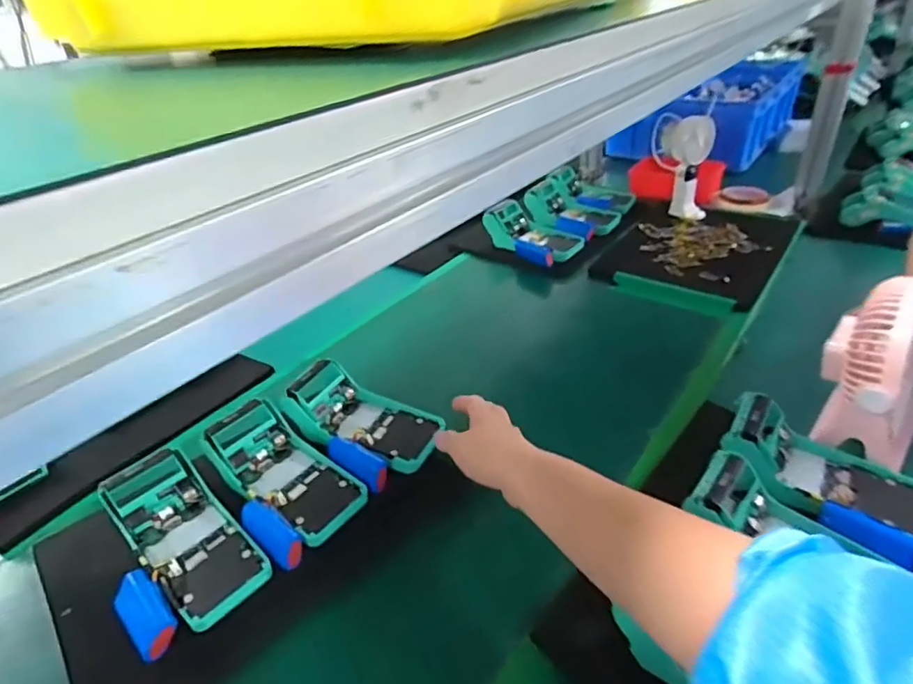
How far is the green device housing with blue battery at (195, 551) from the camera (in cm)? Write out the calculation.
Opposite edges: (128, 466), (237, 606)
Real size ≈ 15.4 cm
Size in the image = √((237 − 128)² + (606 − 466)²) = 177 px
Focal length ≈ 550 px
Distance from the camera = focal length × real size / size in the image = 550 × 15.4 / 177 = 47.9 cm
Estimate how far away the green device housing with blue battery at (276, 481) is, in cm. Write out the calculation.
Opposite edges: (220, 420), (342, 526)
Real size ≈ 15.8 cm
Size in the image = √((342 − 220)² + (526 − 420)²) = 162 px
Distance from the camera = focal length × real size / size in the image = 550 × 15.8 / 162 = 53.6 cm
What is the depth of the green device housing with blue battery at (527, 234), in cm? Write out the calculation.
Opposite edges: (485, 211), (569, 260)
Real size ≈ 17.3 cm
Size in the image = √((569 − 485)² + (260 − 211)²) = 97 px
Distance from the camera = focal length × real size / size in the image = 550 × 17.3 / 97 = 98.1 cm
